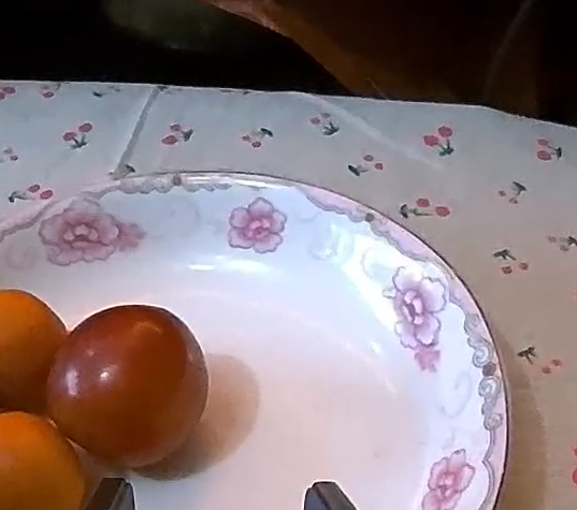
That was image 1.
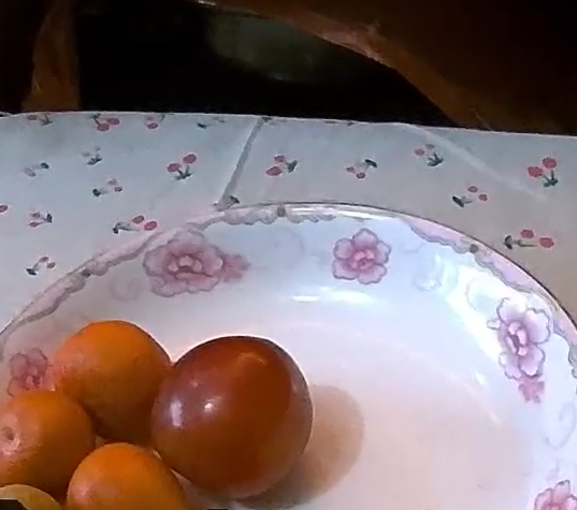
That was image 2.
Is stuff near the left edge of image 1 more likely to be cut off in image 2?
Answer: no
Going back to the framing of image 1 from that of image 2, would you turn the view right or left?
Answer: right
